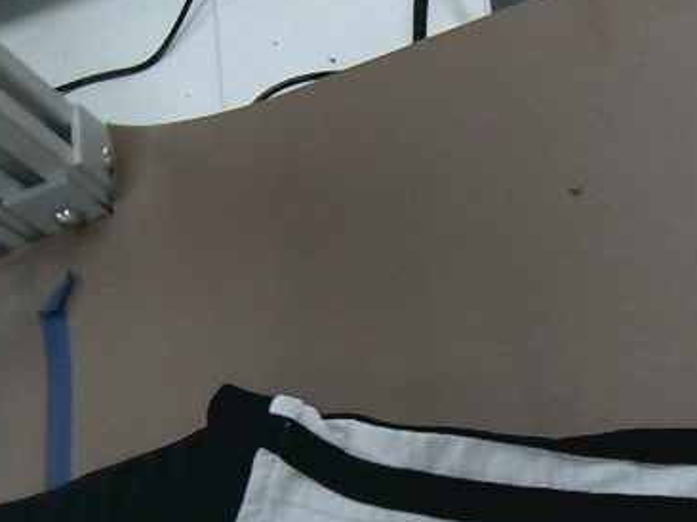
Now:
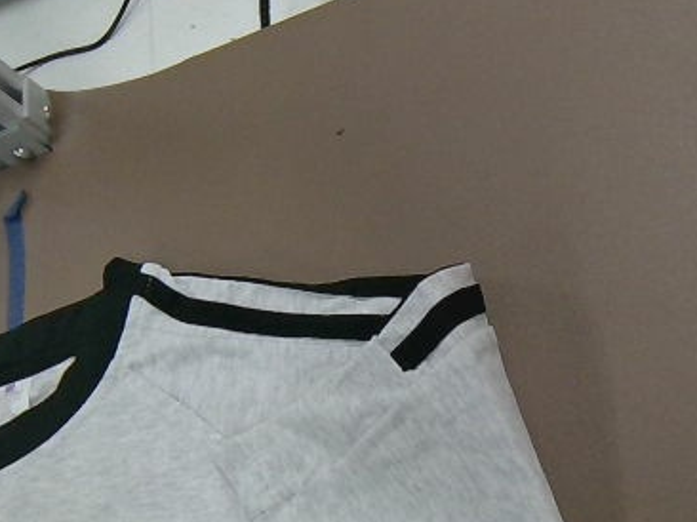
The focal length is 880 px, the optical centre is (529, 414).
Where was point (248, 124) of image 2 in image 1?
[422, 177]
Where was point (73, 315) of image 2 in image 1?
[154, 470]
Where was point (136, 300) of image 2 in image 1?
[264, 456]
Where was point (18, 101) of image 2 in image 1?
[66, 141]
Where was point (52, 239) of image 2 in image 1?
[115, 346]
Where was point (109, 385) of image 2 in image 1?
out of view
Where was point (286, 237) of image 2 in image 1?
[501, 355]
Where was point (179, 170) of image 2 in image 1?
[315, 245]
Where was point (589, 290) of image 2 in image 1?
out of view
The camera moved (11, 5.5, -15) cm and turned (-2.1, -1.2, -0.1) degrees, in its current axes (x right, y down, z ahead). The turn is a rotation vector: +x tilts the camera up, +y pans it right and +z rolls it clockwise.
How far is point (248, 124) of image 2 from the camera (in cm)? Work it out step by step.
In image 1: (422, 177)
Lens distortion: small
Corrected for the turn = (422, 177) rotated by (2.1, 1.2, 0.1) degrees = (440, 142)
Shift in x = 440 − 248 = 192 px
Pixels from centre = 440 − 529 = -89 px
Depth = (focal length × move right − pixels from centre × move ahead) ÷ shift = (880 × 11 − (-89) × (-15)) ÷ 192 = (9680 − 1335) ÷ 192 = 8345 ÷ 192 = 43.5 cm
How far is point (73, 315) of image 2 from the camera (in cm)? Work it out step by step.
In image 1: (154, 470)
Lens distortion: small
Corrected for the turn = (154, 470) rotated by (2.1, 1.2, 0.1) degrees = (176, 437)
Shift in y = 437 − 315 = 122 px
Pixels from centre = 437 − 414 = 23 px
Depth = (focal length × move down − pixels from centre × move ahead) ÷ shift = (880 × 5.5 − 23 × (-15)) ÷ 122 = (4840 − (-345)) ÷ 122 = 5185 ÷ 122 = 42.5 cm
